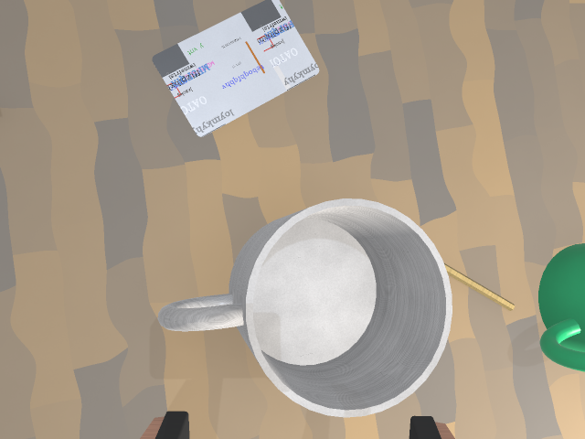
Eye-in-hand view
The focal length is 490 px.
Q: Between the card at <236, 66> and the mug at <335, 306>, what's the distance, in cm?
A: Estimated: 15.4cm.
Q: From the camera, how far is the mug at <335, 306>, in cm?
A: The mug at <335, 306> sits about 29.3cm away.
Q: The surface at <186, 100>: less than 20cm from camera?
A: Nope
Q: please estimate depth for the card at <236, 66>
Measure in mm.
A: The camera is 294mm from the card at <236, 66>.
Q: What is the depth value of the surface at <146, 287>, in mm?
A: 276mm.
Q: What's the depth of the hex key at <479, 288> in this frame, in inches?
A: Approximately 12.3in.
